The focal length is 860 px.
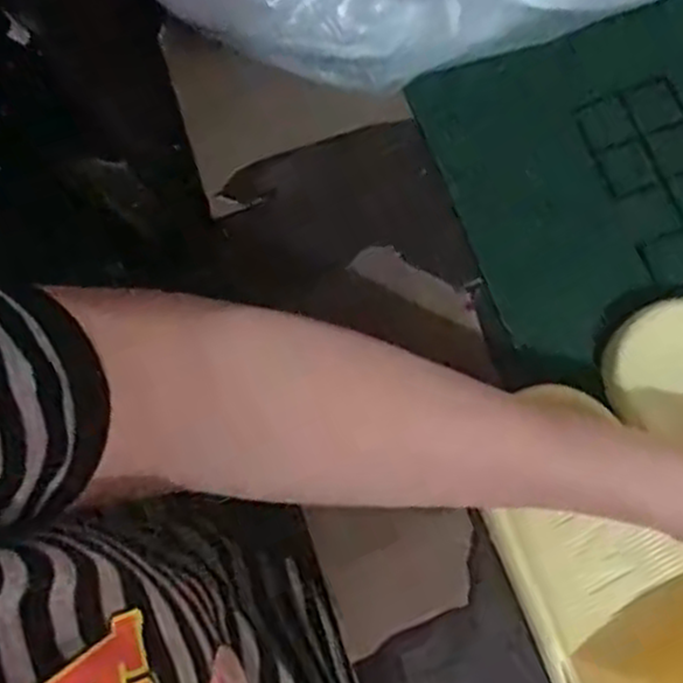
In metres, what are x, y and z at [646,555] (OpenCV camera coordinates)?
(0.144, 0.099, 0.405)

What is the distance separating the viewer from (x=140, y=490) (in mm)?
361

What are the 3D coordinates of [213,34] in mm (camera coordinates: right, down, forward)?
(-72, -175, 479)

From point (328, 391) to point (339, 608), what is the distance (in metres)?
0.142

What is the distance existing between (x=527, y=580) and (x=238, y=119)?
0.956 feet

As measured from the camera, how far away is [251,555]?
423 mm

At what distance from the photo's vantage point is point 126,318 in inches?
12.36

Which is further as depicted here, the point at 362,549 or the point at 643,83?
the point at 643,83

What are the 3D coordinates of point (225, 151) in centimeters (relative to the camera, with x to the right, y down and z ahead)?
(-6.6, -11.0, 49.1)

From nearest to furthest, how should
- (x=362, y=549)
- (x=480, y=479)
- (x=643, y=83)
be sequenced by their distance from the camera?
(x=480, y=479)
(x=362, y=549)
(x=643, y=83)

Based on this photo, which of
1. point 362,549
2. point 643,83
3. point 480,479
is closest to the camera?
point 480,479

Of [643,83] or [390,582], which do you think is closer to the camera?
[390,582]

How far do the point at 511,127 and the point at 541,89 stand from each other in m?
0.027

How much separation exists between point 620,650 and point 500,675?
2.28 inches

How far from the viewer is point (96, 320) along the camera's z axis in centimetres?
30.7

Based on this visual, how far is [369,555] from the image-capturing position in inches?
16.74

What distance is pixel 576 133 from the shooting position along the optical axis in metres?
0.476

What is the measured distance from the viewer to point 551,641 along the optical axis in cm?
39.7

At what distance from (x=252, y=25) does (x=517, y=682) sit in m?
0.366

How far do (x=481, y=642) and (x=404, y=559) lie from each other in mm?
54

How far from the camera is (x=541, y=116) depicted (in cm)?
47.7

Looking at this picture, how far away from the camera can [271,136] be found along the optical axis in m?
0.492
